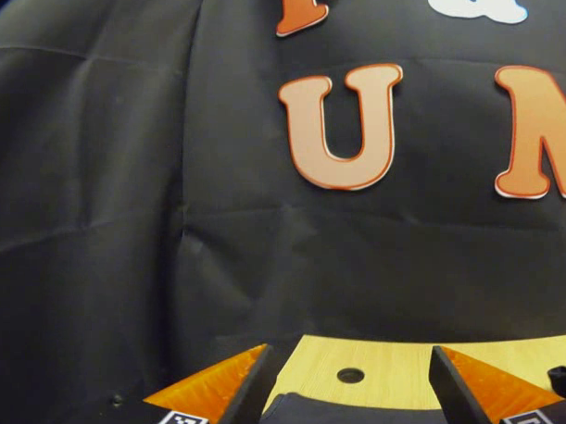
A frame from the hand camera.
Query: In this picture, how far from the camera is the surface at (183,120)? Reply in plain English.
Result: The surface at (183,120) appears at a camera distance of 844 mm.
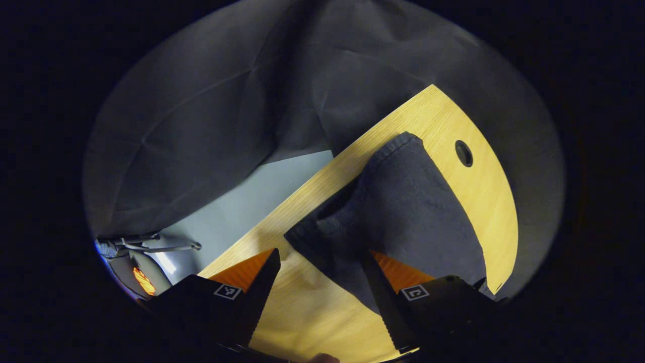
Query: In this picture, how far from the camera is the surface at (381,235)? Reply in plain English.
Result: The surface at (381,235) appears at a camera distance of 166 mm.
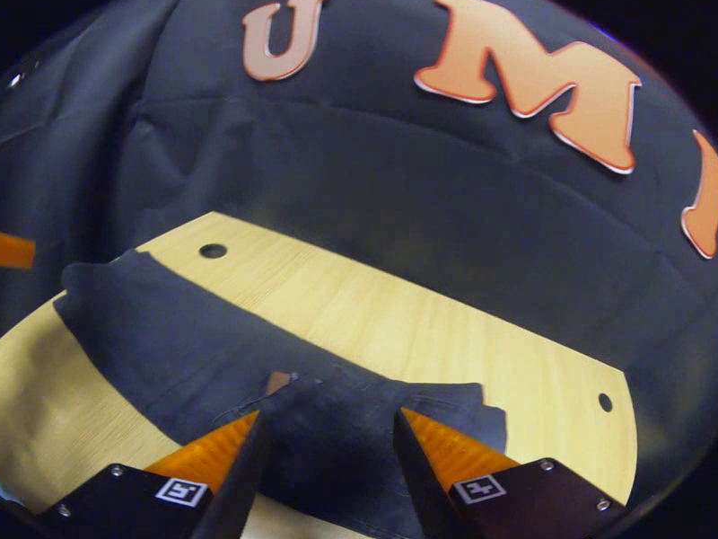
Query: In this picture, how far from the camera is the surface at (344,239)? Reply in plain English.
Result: The surface at (344,239) appears at a camera distance of 536 mm.
